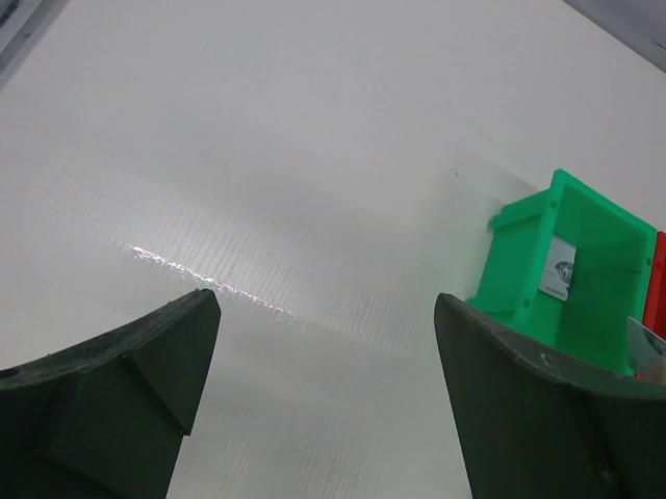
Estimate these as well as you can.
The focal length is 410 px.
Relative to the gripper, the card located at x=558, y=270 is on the right.
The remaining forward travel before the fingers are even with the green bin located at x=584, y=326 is 10.9 cm.
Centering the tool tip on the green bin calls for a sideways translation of 23.8 cm to the right.
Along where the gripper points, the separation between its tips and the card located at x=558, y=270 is 16.9 cm.
